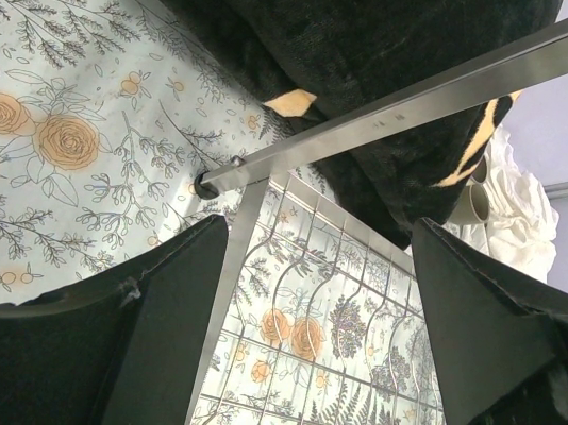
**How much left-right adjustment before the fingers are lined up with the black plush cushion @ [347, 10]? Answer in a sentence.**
I need to move sideways to line up with the black plush cushion @ [347, 10], and the move is 2.0 cm right.

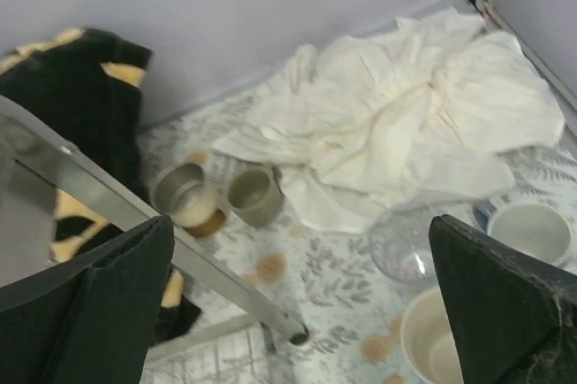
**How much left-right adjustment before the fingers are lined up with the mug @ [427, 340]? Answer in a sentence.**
I need to move sideways to line up with the mug @ [427, 340], and the move is 11.2 cm right.

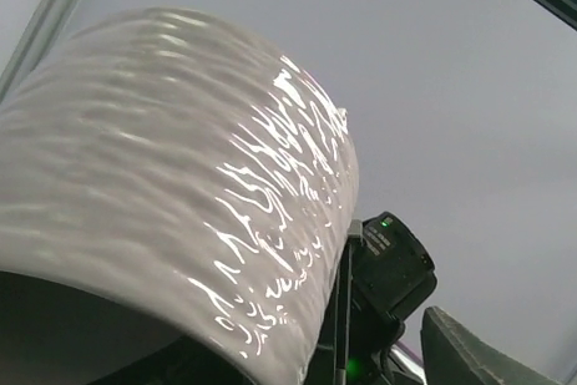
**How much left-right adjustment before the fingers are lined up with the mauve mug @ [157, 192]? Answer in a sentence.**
I need to move sideways to line up with the mauve mug @ [157, 192], and the move is 2.9 cm left.

